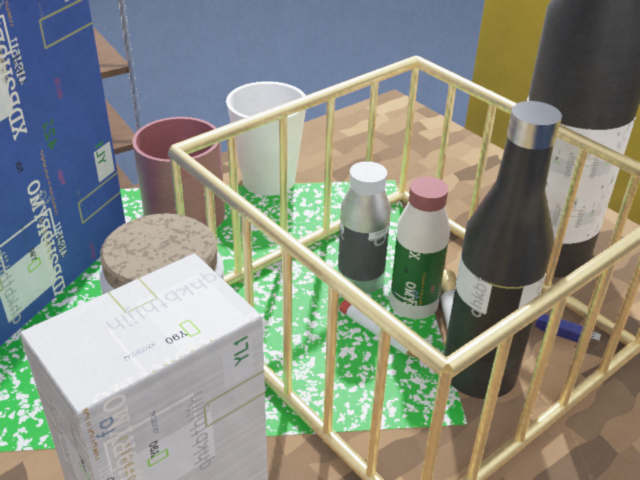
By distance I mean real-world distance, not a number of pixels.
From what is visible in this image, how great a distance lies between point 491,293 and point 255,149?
1.045ft

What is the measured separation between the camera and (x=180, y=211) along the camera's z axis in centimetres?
59.6

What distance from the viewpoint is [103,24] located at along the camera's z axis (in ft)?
9.45

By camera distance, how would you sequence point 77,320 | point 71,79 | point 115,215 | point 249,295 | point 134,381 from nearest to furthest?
point 134,381 → point 77,320 → point 249,295 → point 71,79 → point 115,215

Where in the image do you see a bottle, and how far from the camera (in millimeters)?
[364, 227], 632 millimeters

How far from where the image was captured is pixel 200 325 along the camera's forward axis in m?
0.39

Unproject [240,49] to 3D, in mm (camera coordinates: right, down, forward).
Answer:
(-285, -682, 2734)

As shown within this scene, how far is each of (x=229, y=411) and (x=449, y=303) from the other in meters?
0.28

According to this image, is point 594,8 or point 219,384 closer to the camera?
point 219,384

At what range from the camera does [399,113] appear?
939 millimetres

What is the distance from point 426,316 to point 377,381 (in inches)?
8.12

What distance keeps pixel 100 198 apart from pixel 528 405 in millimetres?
405

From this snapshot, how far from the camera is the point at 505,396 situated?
1.935ft

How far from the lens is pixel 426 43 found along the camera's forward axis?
2.81m

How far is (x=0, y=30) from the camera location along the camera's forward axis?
1.723ft

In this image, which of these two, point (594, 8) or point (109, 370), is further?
point (594, 8)

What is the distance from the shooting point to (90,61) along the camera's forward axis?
61.9 cm

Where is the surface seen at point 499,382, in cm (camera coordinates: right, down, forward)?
(10.7, 8.5, 45.4)
